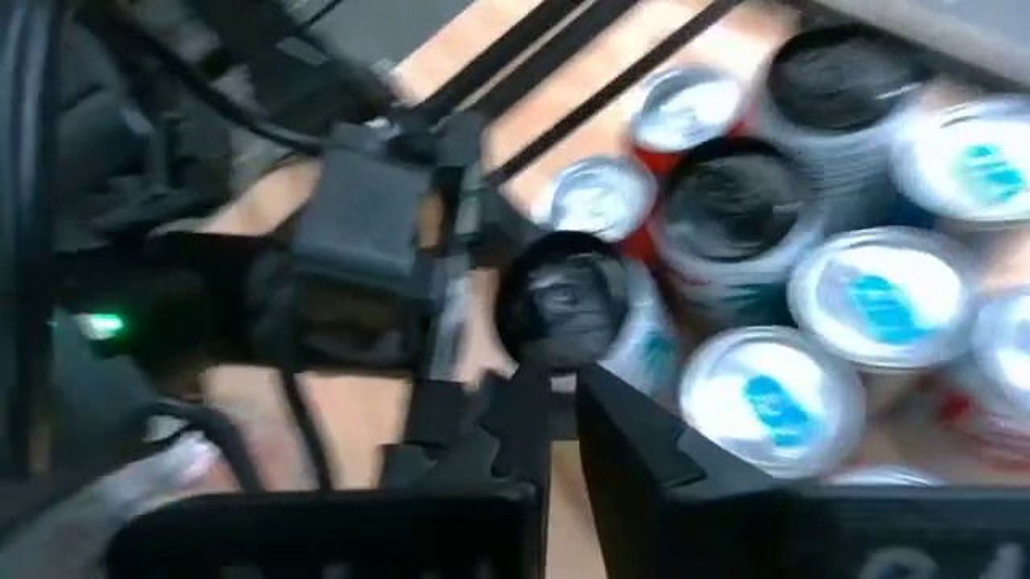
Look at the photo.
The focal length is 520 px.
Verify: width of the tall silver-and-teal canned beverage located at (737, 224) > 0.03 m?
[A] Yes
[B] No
[A] Yes
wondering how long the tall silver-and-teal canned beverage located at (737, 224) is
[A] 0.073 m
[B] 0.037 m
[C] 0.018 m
[A] 0.073 m
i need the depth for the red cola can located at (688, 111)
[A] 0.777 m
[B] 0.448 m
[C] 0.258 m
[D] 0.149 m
[C] 0.258 m
